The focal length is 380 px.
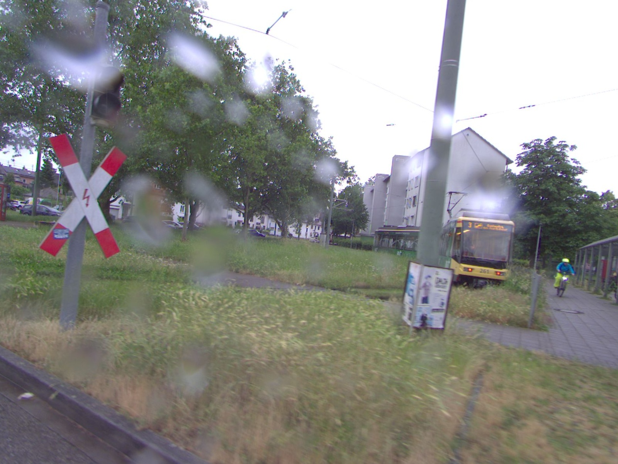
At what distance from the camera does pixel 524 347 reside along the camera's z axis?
6.14 meters

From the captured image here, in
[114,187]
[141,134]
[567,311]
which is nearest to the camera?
[567,311]

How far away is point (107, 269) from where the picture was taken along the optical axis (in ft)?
27.7

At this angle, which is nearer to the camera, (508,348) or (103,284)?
(508,348)

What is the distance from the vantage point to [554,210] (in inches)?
1340

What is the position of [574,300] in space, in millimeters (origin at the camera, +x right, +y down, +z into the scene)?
(10763, 2684, 15927)

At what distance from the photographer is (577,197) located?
34904mm

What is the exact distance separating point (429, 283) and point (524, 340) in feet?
9.81

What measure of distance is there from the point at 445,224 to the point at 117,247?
4349 mm

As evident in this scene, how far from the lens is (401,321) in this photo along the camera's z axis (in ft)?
18.6

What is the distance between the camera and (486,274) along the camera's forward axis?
599 inches

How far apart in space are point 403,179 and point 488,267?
4667 cm

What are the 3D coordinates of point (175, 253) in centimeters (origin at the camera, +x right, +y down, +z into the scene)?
(-500, 78, 1399)

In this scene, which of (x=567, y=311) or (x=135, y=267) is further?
(x=567, y=311)

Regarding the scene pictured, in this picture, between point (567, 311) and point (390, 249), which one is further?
point (390, 249)

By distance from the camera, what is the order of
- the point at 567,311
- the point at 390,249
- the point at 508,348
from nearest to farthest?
the point at 508,348
the point at 567,311
the point at 390,249

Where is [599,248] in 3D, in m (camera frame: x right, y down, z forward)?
(18.20, 1.02, 24.78)

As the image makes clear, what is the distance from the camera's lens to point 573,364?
228 inches

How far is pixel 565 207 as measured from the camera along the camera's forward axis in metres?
34.4

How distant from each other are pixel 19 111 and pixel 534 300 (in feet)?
88.2

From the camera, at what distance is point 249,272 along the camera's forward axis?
12090 millimetres

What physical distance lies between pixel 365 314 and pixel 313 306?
110 cm

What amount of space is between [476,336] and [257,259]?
8648 millimetres
